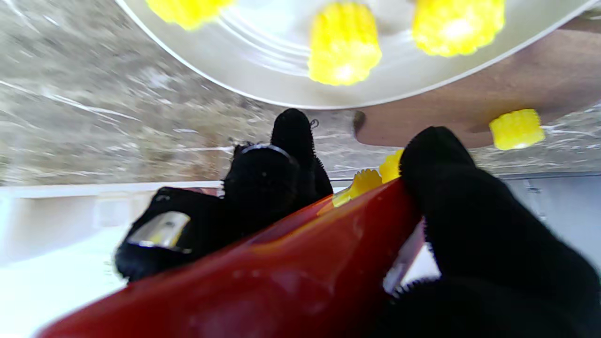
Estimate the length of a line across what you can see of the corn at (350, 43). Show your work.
True span: about 4.1 cm
Edges: (311, 43), (378, 43)
Span in pixels = 378 - 311 = 67 px
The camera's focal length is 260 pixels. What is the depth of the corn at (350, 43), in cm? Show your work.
Distance from the camera = focal length * true span / span in pixels = 260 * 4.1 / 67 = 15.9 cm
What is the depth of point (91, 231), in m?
0.554
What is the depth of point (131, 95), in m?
0.246
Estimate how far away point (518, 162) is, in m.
0.564
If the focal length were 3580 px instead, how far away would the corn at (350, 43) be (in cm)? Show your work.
Distance from the camera = focal length * true span / span in pixels = 3580 * 4.1 / 67 = 219.1 cm
